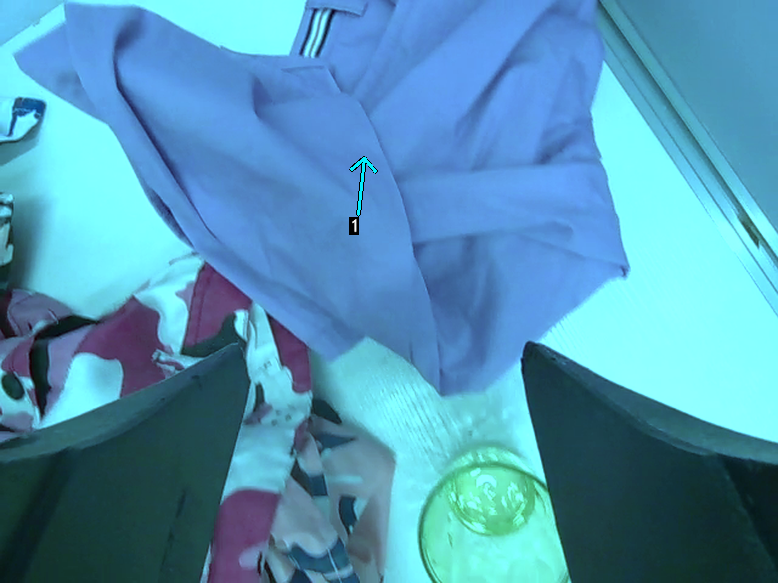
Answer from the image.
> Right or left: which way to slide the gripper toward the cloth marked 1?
left
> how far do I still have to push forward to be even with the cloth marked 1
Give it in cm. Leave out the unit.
17.5
